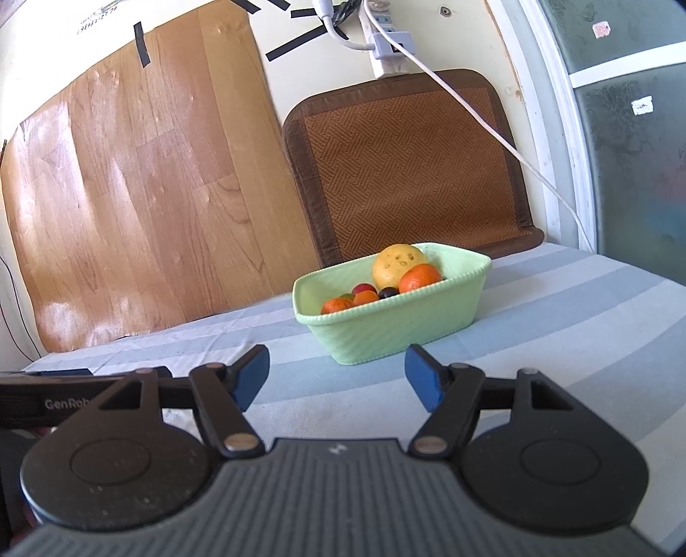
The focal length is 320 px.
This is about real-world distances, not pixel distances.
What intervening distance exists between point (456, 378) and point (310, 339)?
0.251 m

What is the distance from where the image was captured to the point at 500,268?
14.56 inches

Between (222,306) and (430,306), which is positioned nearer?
(430,306)

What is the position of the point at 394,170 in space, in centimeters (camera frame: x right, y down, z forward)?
(9.3, -16.4, 47.6)

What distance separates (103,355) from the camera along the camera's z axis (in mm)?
443

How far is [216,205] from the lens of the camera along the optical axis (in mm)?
504

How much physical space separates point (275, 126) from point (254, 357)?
45.4 centimetres

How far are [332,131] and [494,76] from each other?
1.082 feet

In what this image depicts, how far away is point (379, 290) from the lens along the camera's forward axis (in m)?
0.350

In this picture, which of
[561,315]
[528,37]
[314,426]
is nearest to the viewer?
[314,426]

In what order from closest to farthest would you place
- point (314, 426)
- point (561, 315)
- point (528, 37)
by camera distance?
point (314, 426), point (561, 315), point (528, 37)

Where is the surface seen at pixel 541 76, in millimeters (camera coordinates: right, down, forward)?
(369, -353, 397)

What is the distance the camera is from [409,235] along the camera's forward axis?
0.501 meters

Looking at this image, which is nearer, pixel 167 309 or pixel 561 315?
pixel 561 315

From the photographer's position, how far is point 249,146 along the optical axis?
47.6 cm

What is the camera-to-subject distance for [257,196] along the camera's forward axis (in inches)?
19.63

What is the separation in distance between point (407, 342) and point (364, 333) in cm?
4.0

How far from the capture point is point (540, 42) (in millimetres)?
340

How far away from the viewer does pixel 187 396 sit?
0.251 feet

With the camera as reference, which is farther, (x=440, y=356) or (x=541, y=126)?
(x=541, y=126)

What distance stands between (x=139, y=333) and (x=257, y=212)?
346 mm

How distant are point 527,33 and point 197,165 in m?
0.644

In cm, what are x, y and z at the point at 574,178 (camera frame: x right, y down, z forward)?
(41.2, -16.5, 41.8)
